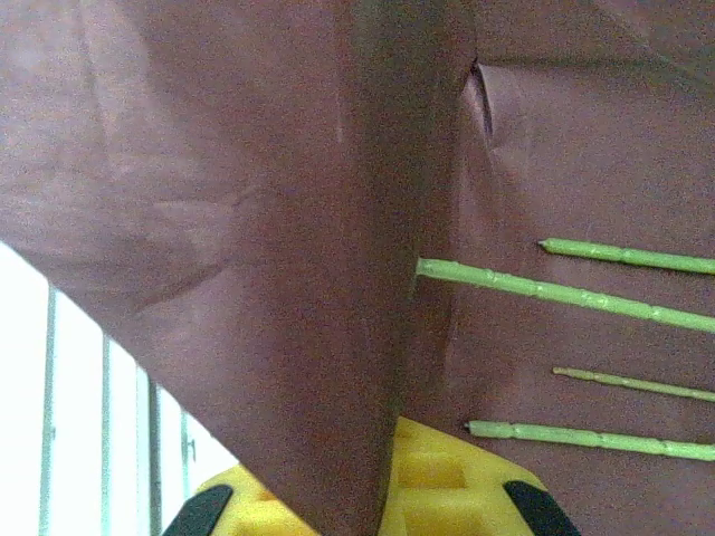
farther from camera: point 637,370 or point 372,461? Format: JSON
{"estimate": "point 637,370"}

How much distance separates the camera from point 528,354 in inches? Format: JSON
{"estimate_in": 7.6}

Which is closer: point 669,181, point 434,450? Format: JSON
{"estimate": "point 434,450"}

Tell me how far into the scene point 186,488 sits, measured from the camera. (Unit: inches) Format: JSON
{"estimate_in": 7.7}

